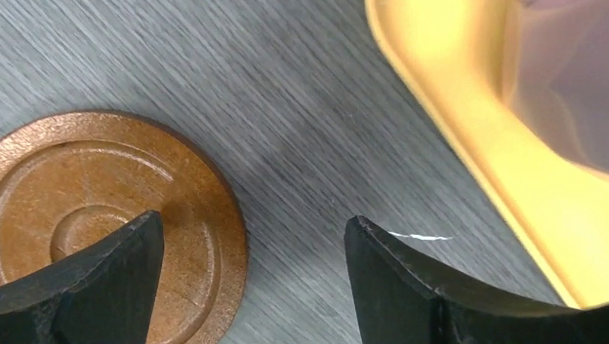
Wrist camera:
Looking through the camera, the surface at (341, 8) is about 14.6 centimetres away.
In this image, the depth of the surface at (201, 188) is roughly 14.6 centimetres.
From the lens, the surface at (506, 124) is about 15.5 centimetres away.
The z-distance from the camera to the surface at (266, 155) is 15.5 centimetres.
In this image, the depth of the surface at (85, 225) is roughly 15.0 centimetres.
The range from the camera to the surface at (449, 159) is 16.1 centimetres.
The camera's distance to the surface at (16, 172) comes out to 14.0 centimetres.
The real-world distance between the surface at (506, 124) and the surface at (16, 172) is approximately 17.4 centimetres.
